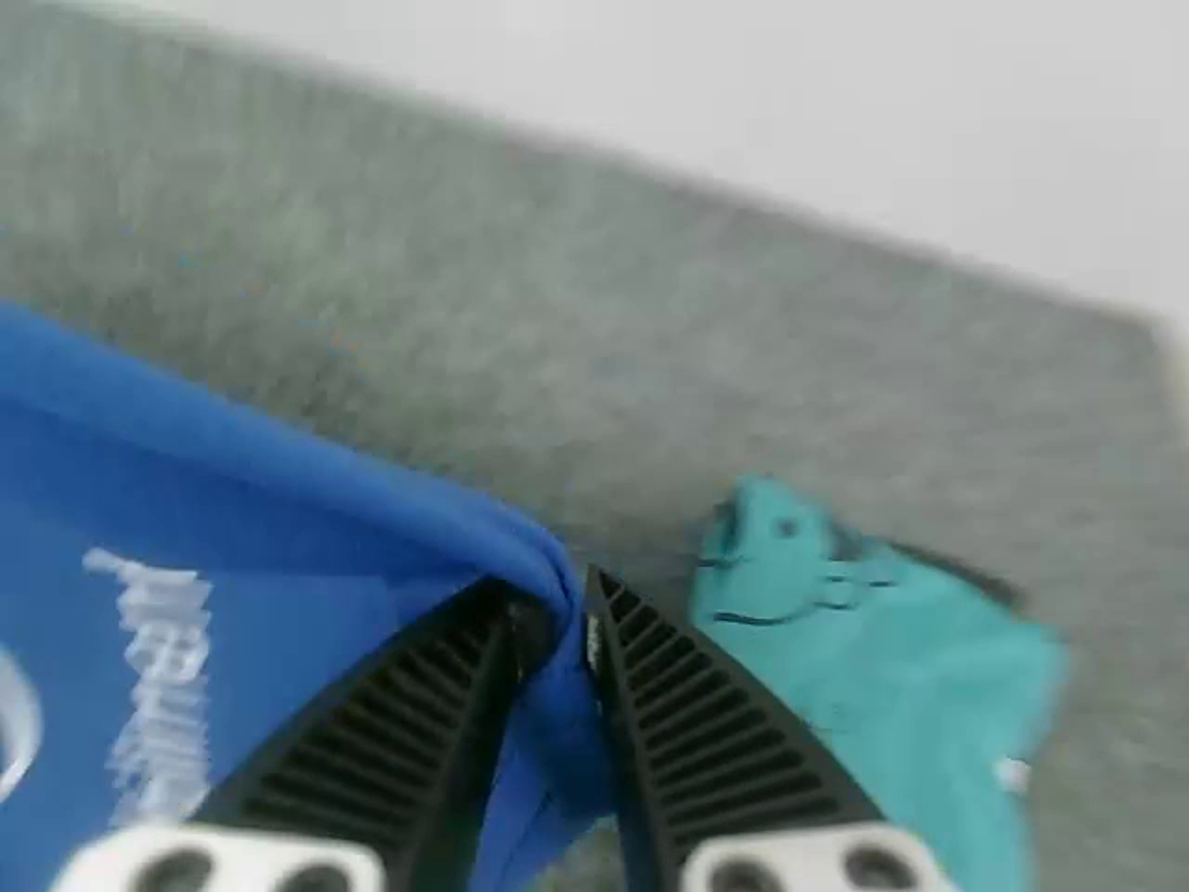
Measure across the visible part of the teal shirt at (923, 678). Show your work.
Actual span ~ 18.8 cm
Opposite edges: (735, 490), (1026, 780)
Span in pixels = sqrt((1026 - 735)**2 + (780 - 490)**2) = 411 px
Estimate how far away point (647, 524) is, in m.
0.383
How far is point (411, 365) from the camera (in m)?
0.385
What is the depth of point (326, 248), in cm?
40.0
